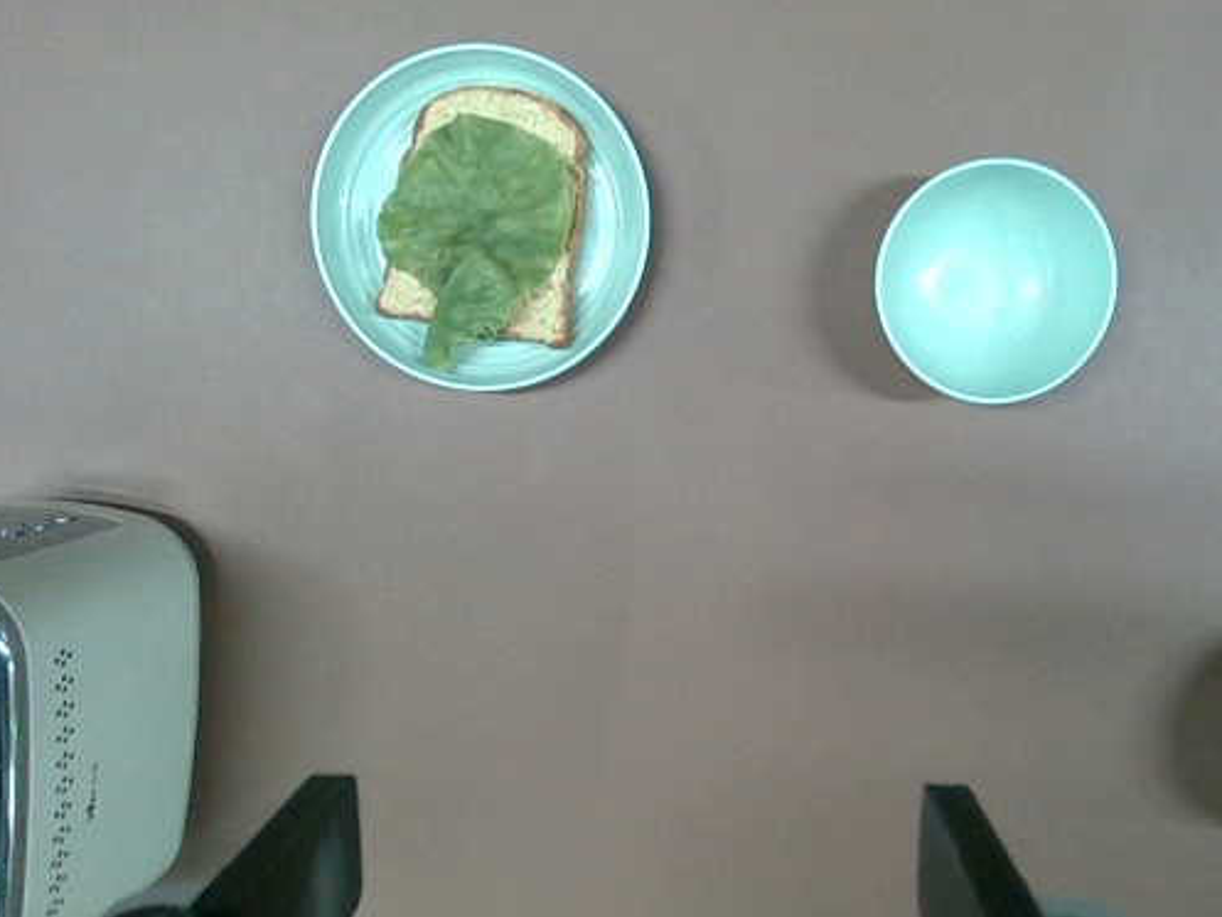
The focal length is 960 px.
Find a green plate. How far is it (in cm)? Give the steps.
Position in the image: (367, 143)
Edge pixels: (480, 45), (480, 389)
Apparent size = 389 − 45 = 344 px
Actual size ≈ 20.0 cm
Distance from the camera = focal length × actual size ÷ apparent size = 960 × 20.0 ÷ 344 = 55.8 cm
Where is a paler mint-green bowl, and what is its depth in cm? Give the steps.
Position in the image: (997, 279)
Edge pixels: (997, 158), (997, 401)
Apparent size = 401 − 158 = 243 px
Actual size ≈ 13.5 cm
Distance from the camera = focal length × actual size ÷ apparent size = 960 × 13.5 ÷ 243 = 53.3 cm
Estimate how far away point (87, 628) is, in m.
0.485
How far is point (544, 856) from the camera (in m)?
0.628
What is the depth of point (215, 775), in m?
0.624
